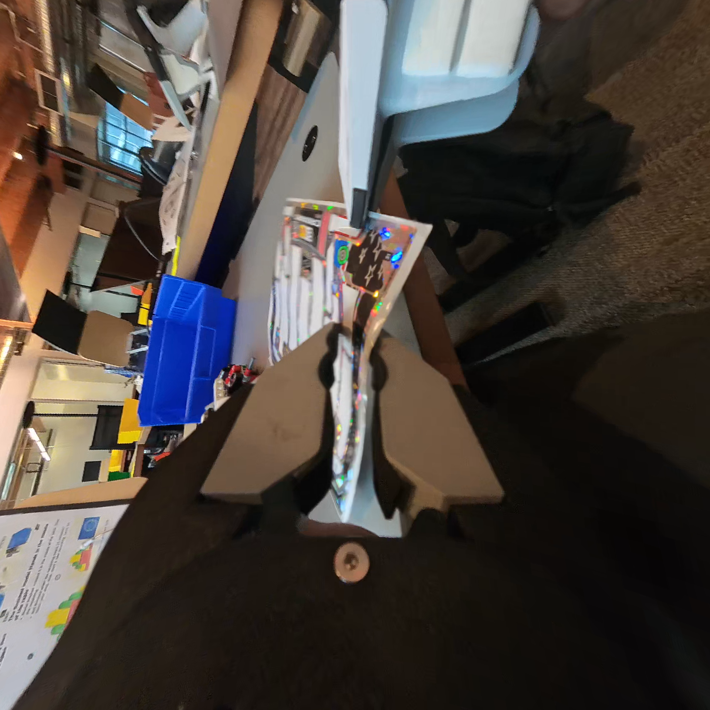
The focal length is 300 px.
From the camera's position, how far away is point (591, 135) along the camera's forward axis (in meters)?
0.572

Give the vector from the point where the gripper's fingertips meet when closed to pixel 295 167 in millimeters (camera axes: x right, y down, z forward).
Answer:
(-67, -198, 187)

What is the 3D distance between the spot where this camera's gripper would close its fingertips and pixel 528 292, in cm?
79.1

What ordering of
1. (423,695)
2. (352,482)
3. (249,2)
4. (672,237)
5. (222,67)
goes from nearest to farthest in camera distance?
(423,695) → (352,482) → (249,2) → (222,67) → (672,237)

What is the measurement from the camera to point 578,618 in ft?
0.148

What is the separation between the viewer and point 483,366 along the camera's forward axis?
21.9 centimetres

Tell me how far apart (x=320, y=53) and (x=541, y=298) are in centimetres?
114.5

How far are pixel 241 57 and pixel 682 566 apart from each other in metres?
0.493

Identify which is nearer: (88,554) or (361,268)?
(361,268)

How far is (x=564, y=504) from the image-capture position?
2.46 inches

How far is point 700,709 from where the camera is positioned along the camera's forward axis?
10.5 centimetres

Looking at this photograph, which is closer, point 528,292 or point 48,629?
point 48,629

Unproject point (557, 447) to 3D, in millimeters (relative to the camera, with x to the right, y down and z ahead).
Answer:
(112, 51, 164)

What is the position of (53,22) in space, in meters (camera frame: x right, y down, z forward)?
(-4.815, -5.312, 4.762)

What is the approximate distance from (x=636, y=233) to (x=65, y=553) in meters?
1.189

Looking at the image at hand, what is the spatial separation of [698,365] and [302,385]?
19.5 cm

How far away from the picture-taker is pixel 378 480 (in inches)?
3.06

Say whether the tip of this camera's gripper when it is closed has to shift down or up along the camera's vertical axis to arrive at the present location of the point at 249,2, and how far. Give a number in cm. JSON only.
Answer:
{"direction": "up", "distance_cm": 30.6}

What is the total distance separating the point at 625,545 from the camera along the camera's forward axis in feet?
0.439

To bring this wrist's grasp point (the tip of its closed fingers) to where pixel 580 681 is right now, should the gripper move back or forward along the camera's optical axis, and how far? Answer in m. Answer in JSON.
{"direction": "back", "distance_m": 0.114}

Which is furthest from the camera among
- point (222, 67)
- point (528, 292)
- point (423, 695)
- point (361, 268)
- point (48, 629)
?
point (528, 292)

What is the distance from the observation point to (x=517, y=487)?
6.5 cm

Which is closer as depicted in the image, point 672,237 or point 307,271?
point 307,271

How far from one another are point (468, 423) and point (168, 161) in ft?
2.745

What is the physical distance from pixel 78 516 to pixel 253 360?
1.443ft

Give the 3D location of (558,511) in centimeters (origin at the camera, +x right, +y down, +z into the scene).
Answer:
(4.2, 3.2, 6.1)

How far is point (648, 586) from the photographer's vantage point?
0.124m
